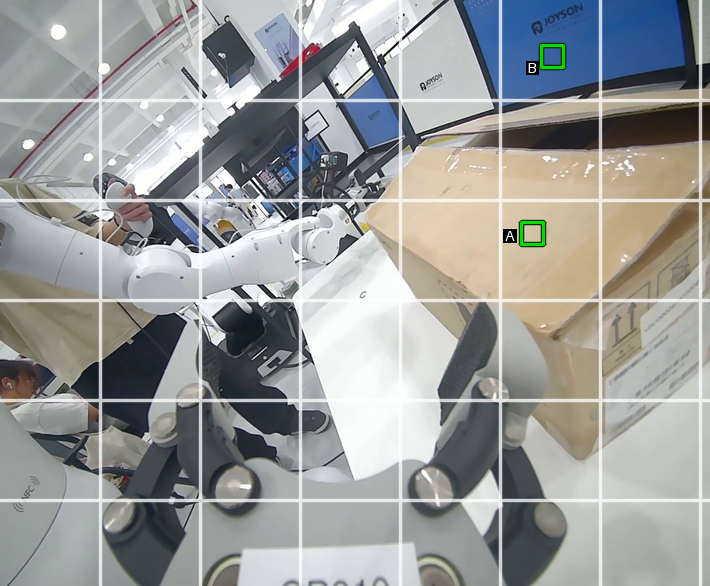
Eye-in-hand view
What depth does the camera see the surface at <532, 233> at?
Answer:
0.154 meters
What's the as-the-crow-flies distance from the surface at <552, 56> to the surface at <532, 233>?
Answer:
2.835 meters
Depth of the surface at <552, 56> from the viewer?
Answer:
1.807 meters
